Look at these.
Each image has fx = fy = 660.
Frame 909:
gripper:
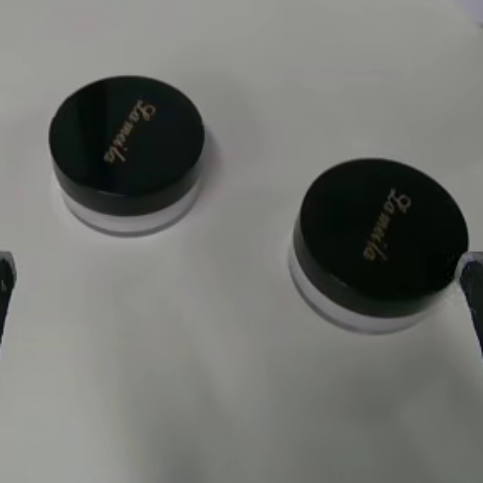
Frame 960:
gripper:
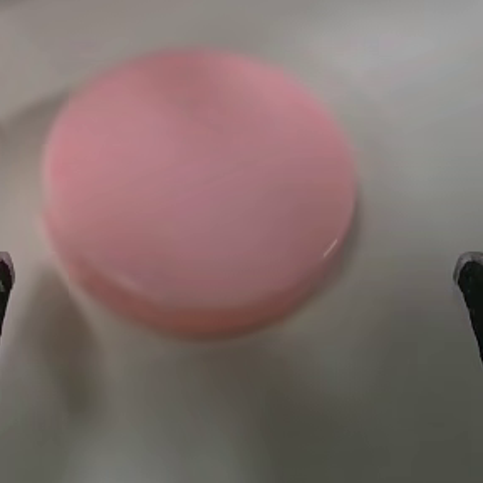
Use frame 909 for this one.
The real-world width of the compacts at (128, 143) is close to 49 millimeters.
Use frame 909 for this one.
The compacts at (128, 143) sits 217 millimeters from the camera.
